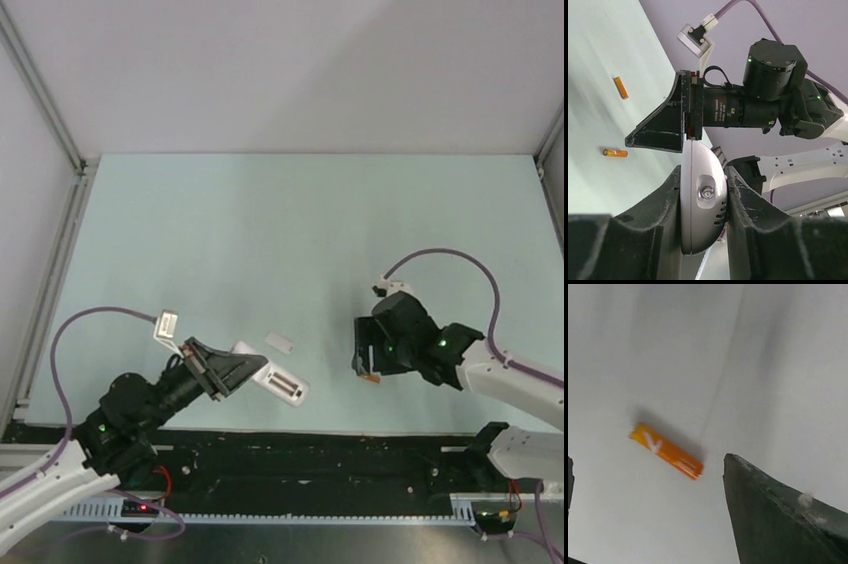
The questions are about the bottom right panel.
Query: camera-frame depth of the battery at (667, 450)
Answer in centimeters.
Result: About 18.9 cm.
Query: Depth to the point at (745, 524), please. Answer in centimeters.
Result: About 11.9 cm.
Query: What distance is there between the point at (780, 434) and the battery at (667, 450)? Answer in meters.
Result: About 0.060 m.
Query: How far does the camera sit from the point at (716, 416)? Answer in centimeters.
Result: About 18.6 cm.
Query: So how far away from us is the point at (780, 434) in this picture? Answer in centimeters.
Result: About 18.6 cm.
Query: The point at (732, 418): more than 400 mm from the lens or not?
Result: Nope.
